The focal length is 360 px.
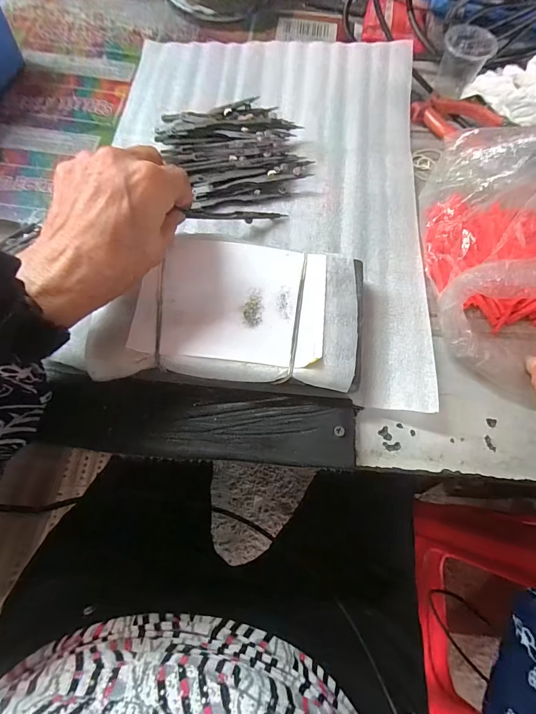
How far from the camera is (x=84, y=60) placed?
1.279 ft

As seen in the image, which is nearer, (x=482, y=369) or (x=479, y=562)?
(x=482, y=369)

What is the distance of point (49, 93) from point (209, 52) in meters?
0.174

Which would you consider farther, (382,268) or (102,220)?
(382,268)

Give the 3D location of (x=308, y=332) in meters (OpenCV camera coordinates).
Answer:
(0.028, -0.017, 0.252)

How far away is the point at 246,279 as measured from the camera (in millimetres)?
265

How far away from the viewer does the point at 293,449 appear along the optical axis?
0.246m

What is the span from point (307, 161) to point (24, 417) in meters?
0.318

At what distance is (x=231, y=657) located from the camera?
259 mm

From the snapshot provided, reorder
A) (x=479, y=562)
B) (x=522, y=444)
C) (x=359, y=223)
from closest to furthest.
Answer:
(x=522, y=444) < (x=359, y=223) < (x=479, y=562)

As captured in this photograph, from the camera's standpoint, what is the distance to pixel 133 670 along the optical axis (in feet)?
0.733

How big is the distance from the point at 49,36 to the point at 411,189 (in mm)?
436

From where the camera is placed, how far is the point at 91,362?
0.811 feet

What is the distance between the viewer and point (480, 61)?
0.363 m

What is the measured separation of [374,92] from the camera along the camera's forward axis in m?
0.372

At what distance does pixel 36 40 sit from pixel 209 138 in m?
0.261

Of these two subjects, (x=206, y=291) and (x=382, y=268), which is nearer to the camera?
(x=206, y=291)

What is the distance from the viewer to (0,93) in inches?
14.12

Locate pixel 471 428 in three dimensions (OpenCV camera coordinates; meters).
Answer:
(0.152, 0.054, 0.268)

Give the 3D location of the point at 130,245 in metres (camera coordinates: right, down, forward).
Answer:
(-0.080, -0.065, 0.208)

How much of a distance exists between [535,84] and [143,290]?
0.455 m

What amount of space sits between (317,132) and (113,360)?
11.88 inches

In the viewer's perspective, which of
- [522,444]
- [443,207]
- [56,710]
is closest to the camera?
[56,710]
